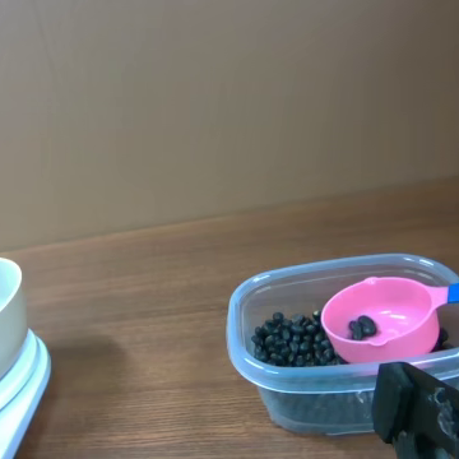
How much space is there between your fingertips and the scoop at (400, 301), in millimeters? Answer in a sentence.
Measured at the fingertips, my distance to the scoop at (400, 301) is 260 mm.
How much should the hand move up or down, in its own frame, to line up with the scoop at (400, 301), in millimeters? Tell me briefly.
Go 102 mm down.
